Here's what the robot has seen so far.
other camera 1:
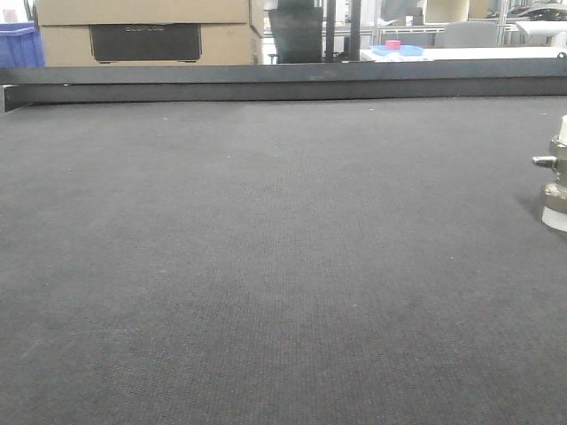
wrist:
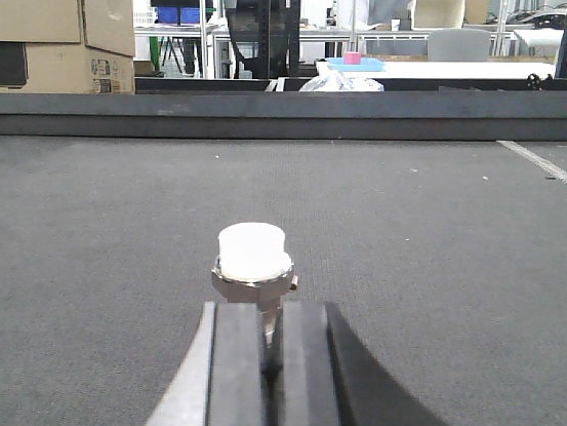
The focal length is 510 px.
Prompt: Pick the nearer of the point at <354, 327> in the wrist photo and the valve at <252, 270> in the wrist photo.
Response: valve at <252, 270> in the wrist photo

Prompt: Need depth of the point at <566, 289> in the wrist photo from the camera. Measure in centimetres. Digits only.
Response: 42.2

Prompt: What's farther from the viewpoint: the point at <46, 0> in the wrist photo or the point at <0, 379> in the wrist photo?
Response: point at <46, 0> in the wrist photo

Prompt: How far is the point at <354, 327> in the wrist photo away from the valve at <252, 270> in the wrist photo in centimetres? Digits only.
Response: 13.1

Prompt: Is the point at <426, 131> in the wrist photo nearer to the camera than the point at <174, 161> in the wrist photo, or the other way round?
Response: point at <174, 161> in the wrist photo

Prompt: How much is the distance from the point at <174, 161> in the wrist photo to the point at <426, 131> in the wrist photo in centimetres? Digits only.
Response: 42.6

